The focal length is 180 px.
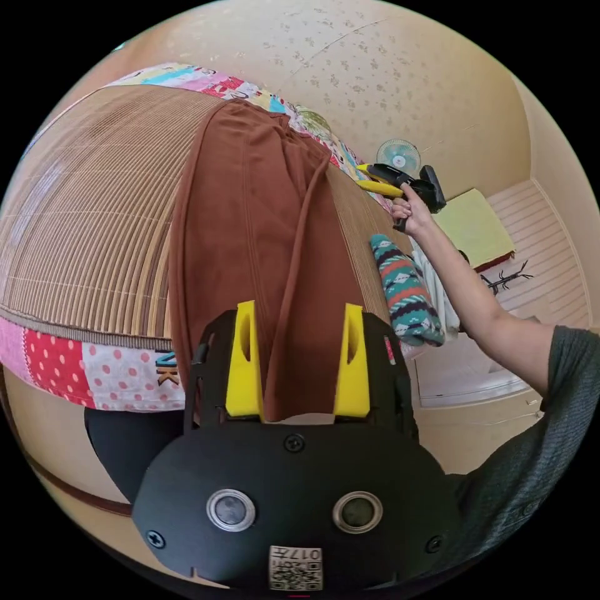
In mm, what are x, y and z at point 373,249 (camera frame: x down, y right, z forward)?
(-212, 264, 609)

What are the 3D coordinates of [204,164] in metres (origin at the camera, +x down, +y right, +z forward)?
(-0.268, -0.187, 0.236)

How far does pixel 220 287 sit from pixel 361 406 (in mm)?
204

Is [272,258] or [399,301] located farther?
[399,301]

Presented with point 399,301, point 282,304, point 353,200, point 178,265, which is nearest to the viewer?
point 178,265

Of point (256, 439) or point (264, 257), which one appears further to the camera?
point (264, 257)

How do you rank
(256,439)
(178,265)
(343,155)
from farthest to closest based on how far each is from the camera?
(343,155) → (178,265) → (256,439)

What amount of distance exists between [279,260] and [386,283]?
425 millimetres

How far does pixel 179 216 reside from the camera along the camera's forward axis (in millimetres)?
188

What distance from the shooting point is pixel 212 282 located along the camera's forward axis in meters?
0.20

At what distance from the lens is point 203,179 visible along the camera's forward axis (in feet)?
0.75

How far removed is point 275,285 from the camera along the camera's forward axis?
26.0 cm

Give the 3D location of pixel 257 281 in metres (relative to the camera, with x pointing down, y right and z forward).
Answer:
(-0.035, -0.065, 0.243)

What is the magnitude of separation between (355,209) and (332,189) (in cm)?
13.6

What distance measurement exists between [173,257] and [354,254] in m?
0.48

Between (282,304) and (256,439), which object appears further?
(282,304)

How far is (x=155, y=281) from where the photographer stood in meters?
0.16

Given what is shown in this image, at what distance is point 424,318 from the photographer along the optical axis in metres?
0.45

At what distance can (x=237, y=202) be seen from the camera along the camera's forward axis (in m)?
0.26

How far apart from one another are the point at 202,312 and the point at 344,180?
2.984 feet

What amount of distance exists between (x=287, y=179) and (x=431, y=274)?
28.17 inches

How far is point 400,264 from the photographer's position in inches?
20.83

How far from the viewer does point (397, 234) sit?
1.01 meters
